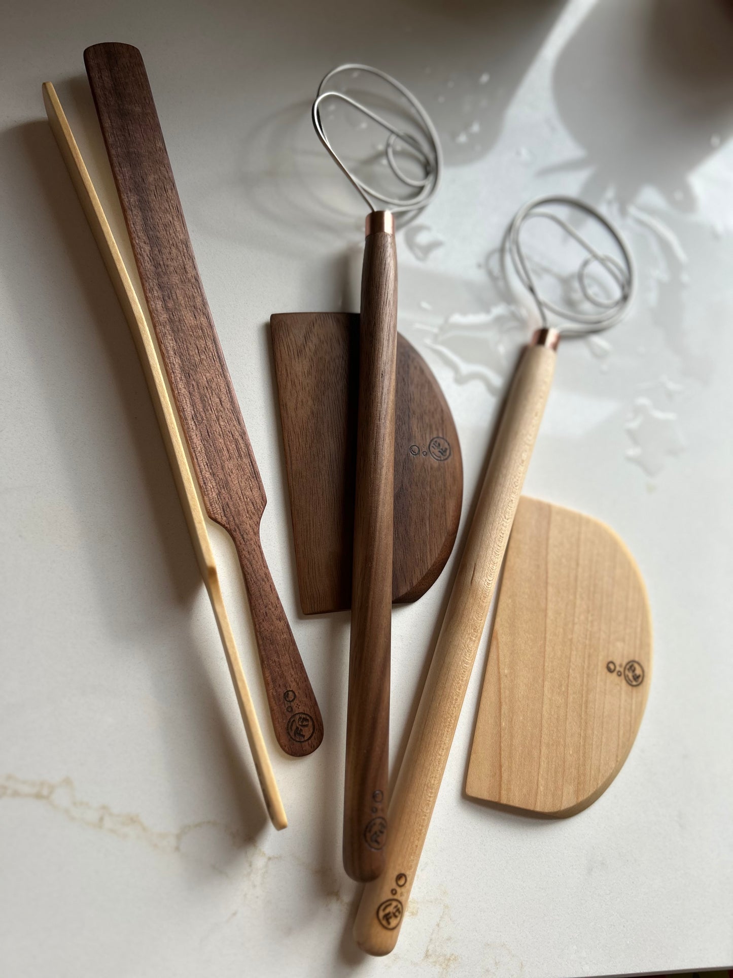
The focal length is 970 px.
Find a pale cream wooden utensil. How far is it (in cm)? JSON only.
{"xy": [172, 440], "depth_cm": 37.3}
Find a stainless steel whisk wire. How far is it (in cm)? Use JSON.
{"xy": [392, 140], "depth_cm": 47.7}
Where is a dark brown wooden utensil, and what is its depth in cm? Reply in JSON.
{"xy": [197, 372], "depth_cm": 40.0}
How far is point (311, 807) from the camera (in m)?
0.375
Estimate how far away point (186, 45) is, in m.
0.452
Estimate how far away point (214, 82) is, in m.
0.452
